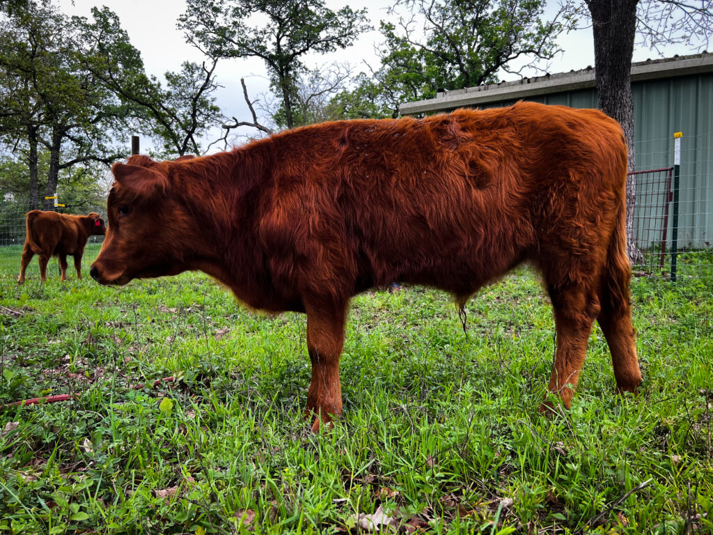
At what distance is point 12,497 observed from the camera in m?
1.75

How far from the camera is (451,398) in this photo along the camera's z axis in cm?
269

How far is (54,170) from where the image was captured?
2234 centimetres

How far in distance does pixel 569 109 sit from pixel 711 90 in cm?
950

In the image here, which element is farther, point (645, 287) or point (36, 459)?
point (645, 287)

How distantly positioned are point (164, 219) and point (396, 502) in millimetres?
2383

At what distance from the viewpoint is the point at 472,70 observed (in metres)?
25.4

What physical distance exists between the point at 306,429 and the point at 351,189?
147cm

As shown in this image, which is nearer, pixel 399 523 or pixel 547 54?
pixel 399 523

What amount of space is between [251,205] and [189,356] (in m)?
1.59

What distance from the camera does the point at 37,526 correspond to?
5.27ft

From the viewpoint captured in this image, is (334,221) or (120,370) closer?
(334,221)

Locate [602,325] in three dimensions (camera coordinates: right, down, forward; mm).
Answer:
(1694, 400, 2889)

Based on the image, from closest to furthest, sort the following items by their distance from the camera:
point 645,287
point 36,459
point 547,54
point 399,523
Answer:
point 399,523, point 36,459, point 645,287, point 547,54

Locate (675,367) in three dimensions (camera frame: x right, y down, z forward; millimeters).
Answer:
(2258, 707, 2969)

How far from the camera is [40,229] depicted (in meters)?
9.44

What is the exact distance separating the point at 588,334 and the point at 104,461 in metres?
2.78

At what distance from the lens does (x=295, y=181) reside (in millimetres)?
2723

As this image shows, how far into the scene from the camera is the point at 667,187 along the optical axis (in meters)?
8.44

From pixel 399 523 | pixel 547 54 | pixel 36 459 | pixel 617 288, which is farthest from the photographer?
pixel 547 54

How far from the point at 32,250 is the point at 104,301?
4475 mm

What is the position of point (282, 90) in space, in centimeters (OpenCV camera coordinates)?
(-390, -931, 2206)

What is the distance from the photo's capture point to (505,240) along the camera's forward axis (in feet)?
8.70
